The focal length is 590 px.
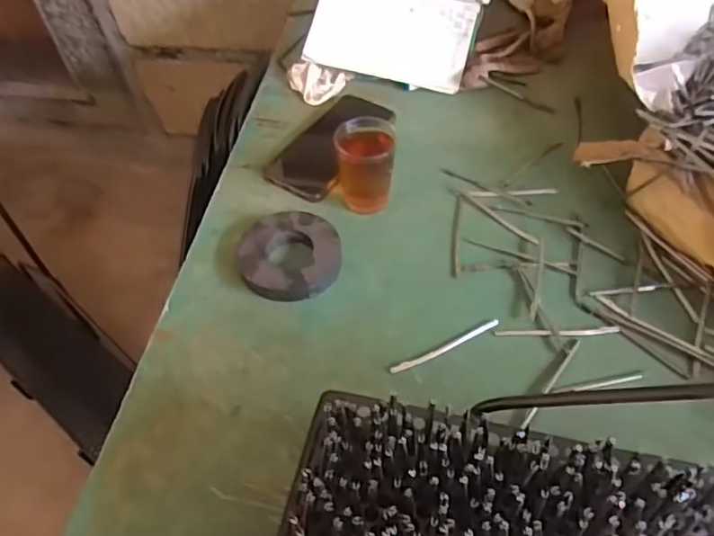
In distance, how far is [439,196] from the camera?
0.611 meters

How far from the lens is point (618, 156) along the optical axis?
581 mm

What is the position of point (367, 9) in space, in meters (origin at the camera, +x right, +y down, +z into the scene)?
(0.013, -0.329, 0.747)

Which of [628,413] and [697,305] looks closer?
[628,413]

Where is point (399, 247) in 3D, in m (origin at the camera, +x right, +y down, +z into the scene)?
(0.042, -0.020, 0.571)

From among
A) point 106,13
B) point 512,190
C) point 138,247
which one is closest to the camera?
point 512,190

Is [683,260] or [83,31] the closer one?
[683,260]

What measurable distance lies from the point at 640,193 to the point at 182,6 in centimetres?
100.1

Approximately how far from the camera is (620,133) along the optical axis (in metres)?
0.666

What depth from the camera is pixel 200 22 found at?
3.986ft

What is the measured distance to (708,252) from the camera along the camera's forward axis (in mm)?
518

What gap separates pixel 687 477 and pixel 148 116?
55.14 inches

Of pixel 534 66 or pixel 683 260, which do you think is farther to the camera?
pixel 534 66

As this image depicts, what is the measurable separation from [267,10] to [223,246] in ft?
2.431

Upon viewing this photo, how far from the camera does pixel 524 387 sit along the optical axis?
475 mm

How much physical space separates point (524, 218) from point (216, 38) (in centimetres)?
91.0

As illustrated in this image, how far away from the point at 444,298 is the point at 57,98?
140.9 centimetres

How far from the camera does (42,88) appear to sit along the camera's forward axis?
4.924 feet

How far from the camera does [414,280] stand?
0.545 meters

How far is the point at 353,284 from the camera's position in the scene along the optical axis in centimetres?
54.3

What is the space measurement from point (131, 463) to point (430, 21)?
611 millimetres

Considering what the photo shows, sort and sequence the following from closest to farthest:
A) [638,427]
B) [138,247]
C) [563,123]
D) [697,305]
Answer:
[638,427] → [697,305] → [563,123] → [138,247]

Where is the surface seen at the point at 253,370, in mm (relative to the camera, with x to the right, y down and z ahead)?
(-88, 87, 495)
